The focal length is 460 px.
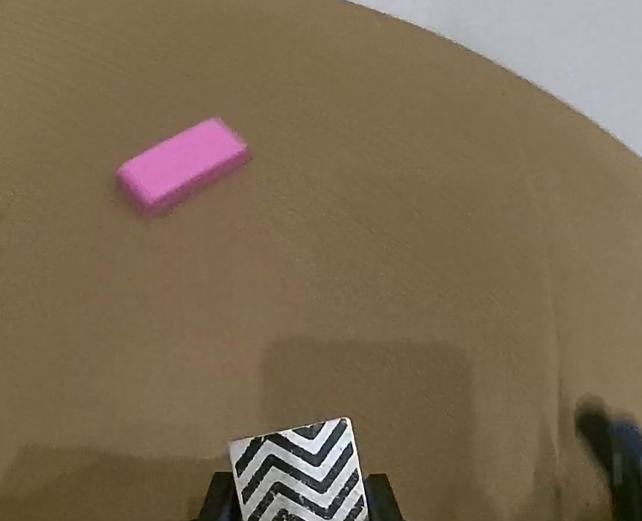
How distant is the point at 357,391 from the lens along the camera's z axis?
0.605ft

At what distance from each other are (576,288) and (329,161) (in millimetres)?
170

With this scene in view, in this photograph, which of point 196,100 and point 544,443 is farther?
point 196,100

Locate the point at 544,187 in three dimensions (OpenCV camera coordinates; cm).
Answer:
(16.0, -6.0, 30.5)

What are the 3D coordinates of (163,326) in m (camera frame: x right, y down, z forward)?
(-0.063, 0.025, 0.175)

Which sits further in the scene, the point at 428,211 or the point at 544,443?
the point at 428,211

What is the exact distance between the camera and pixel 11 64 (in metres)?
0.238

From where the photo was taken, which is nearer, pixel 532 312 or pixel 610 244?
pixel 532 312

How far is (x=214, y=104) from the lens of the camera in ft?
0.824

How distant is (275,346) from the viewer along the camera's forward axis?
184mm

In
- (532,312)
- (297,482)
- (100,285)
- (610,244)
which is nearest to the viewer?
(297,482)

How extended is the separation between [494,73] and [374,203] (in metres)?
0.235

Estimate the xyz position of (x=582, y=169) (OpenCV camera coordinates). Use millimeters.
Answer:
(217, -88, 341)

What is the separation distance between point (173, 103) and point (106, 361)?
153 mm

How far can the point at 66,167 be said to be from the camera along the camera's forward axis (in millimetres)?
205

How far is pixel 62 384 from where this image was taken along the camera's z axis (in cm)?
15.2

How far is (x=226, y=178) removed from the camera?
224mm

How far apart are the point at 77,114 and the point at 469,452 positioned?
266 millimetres

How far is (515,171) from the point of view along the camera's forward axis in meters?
0.301

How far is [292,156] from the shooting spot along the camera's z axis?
0.243 m

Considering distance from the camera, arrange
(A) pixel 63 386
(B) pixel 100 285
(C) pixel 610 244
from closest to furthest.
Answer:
(A) pixel 63 386 < (B) pixel 100 285 < (C) pixel 610 244

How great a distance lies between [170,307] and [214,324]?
0.019m

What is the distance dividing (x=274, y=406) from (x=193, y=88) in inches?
7.48
